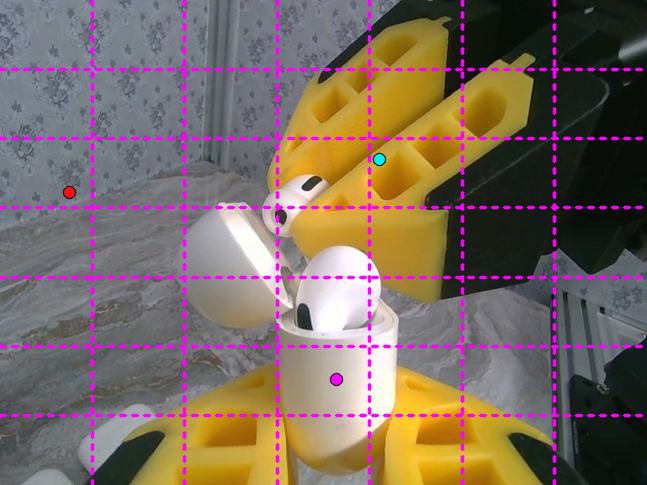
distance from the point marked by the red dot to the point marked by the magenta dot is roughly sixty-nine centimetres
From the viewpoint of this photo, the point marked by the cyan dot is nine centimetres away.
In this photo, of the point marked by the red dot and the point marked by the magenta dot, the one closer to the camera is the point marked by the magenta dot.
